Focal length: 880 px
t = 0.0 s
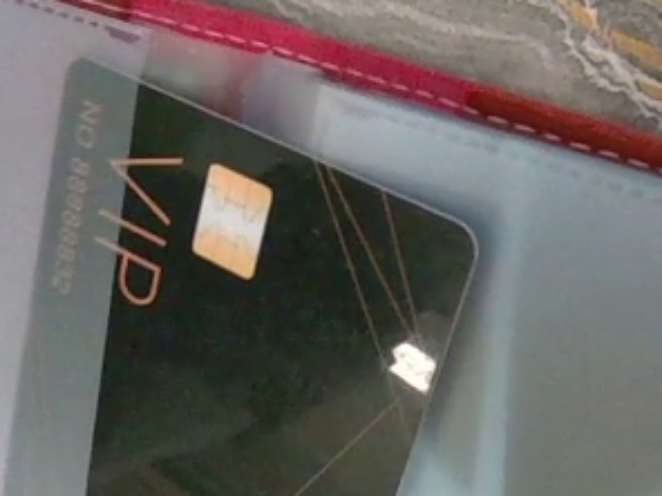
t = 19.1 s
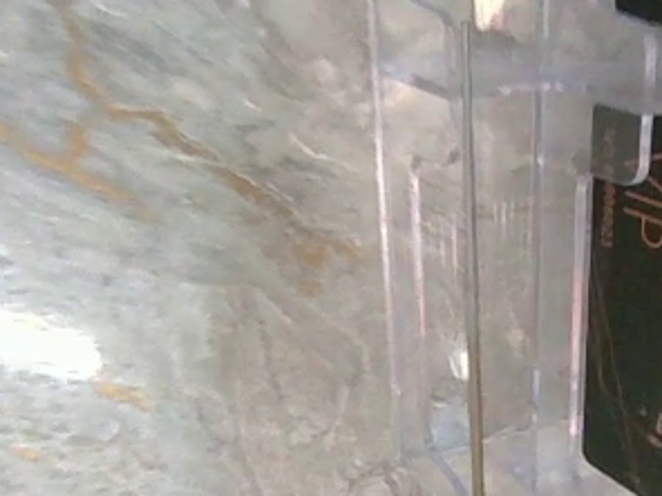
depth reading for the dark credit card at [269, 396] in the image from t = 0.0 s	4.4 in
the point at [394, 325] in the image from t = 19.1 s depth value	7.8 in
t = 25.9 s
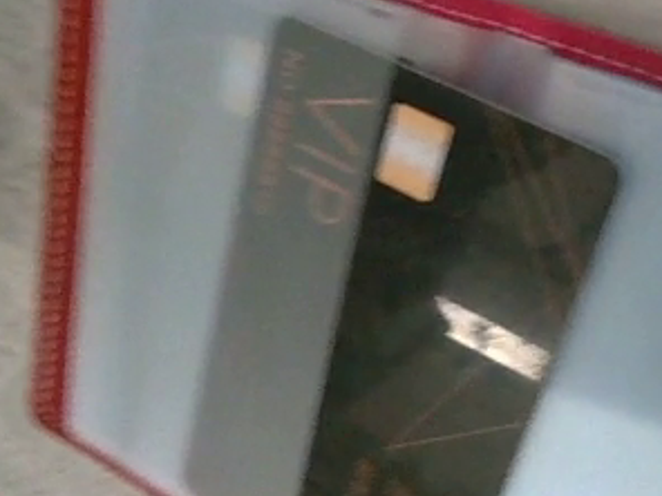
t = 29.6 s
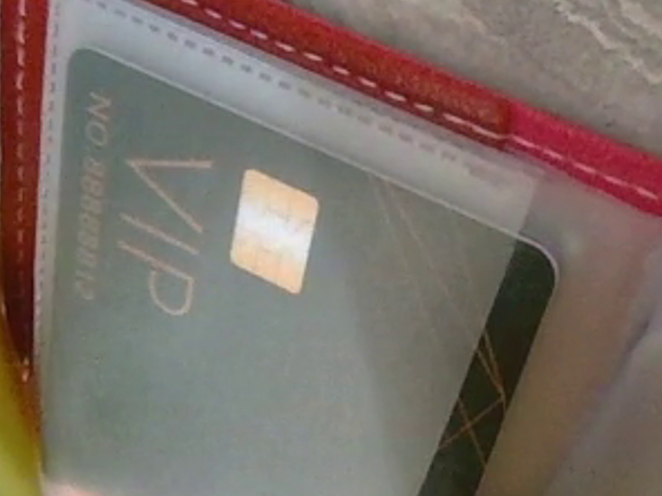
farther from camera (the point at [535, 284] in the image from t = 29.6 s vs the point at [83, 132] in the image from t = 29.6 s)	the point at [83, 132] in the image from t = 29.6 s
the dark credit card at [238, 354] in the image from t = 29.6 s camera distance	4.0 in
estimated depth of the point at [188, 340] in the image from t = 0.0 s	4.5 in
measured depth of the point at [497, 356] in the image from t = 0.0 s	3.8 in
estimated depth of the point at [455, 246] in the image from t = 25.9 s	4.8 in
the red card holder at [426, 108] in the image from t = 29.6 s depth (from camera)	3.2 in
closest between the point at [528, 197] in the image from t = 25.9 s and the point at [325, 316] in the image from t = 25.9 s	the point at [528, 197] in the image from t = 25.9 s
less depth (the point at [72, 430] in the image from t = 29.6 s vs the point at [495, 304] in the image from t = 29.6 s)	the point at [495, 304] in the image from t = 29.6 s
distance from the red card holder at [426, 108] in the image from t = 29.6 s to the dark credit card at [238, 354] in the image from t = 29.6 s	1.5 in
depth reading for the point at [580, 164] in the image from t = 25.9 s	4.3 in
